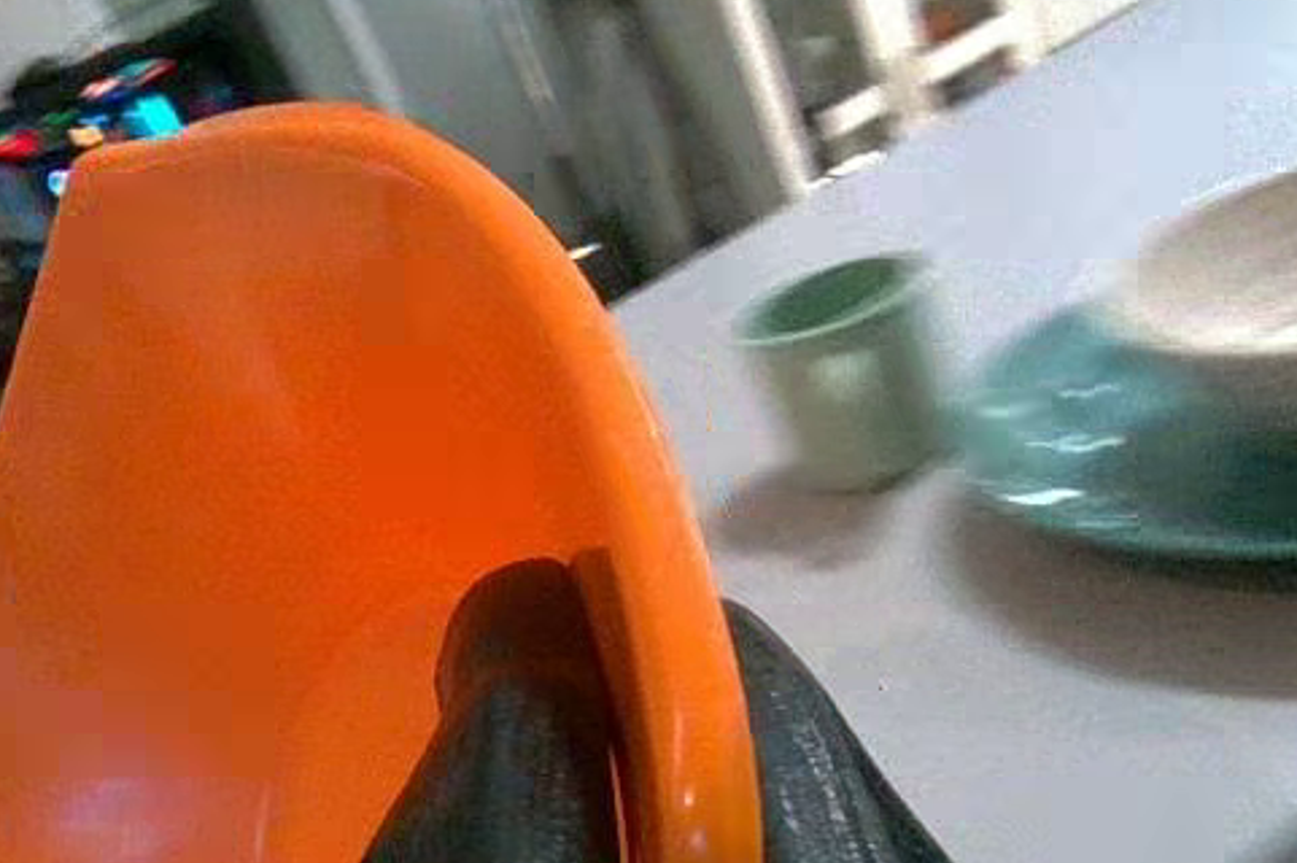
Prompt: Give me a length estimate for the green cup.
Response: Around 0.096 metres long.

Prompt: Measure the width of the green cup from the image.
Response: It's about 0.068 metres across.

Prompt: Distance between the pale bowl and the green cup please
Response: 0.146 metres

